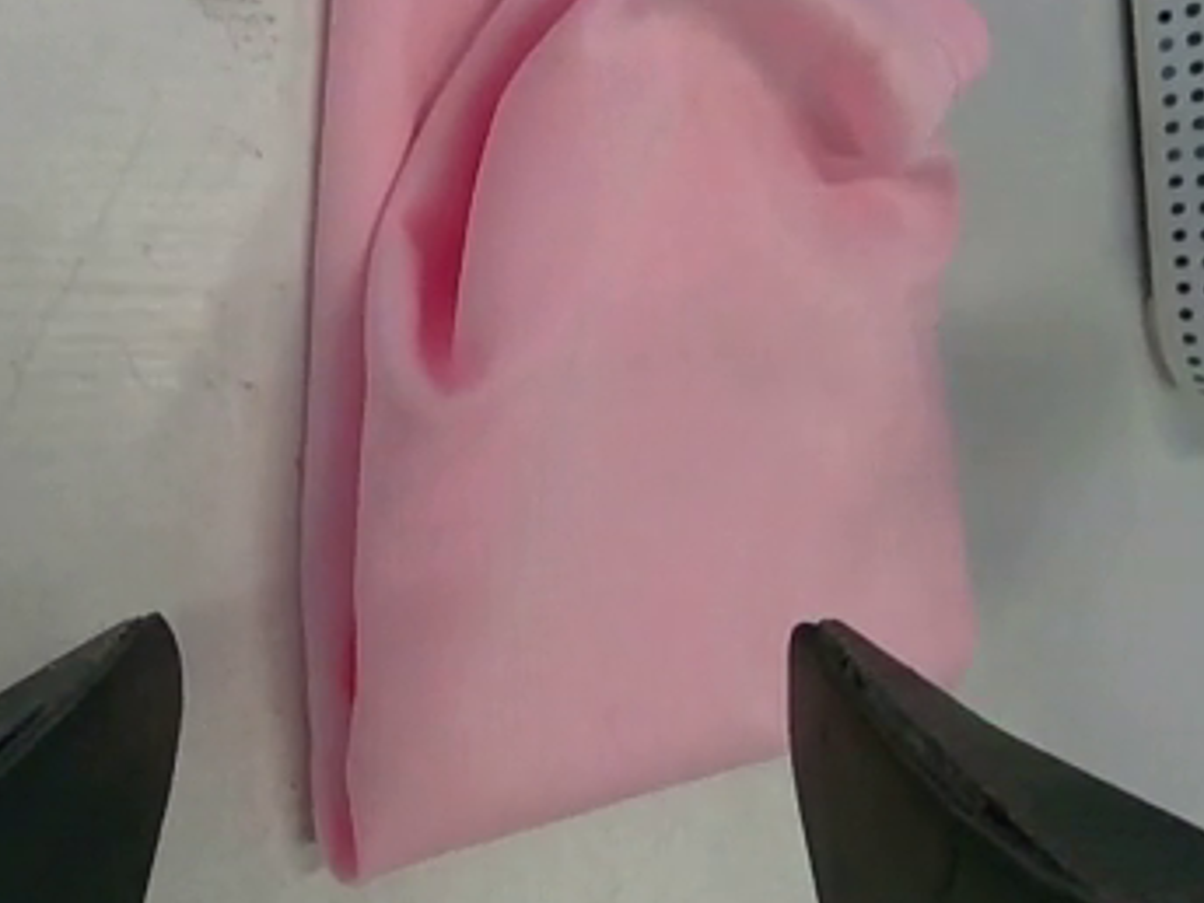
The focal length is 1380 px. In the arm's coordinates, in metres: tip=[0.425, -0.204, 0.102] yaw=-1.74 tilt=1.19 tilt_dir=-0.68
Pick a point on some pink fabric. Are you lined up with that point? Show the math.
Pink fabric: pixel (652, 54)
Going straight down, the gripper lands at: (53, 618)
Offset right in the picture ≈ 0.092 m
Offset up in the picture ≈ 0.103 m
Picture right, in the arm's axes = (cos(yaw), sin(yaw)) = (cos(-1.74), sin(-1.74)) = (-0.168, -0.986)
Picture up, in the arm's axes = (-sin(yaw), cos(yaw)) = (0.986, -0.168)
Move = offset right × picture right + offset up × picture up = 0.092 × (-0.168, -0.986) + 0.103 × (0.986, -0.168) = (0.086, -0.108) m
Goal = tip + move = (0.425, -0.204) + (0.086, -0.108) = (0.511, -0.312) m
Length of the move = √(0.086² + (-0.108)²) = 0.138 m
Lined up (within 0.02 m)? 0.138 ≥ 0.02, so no
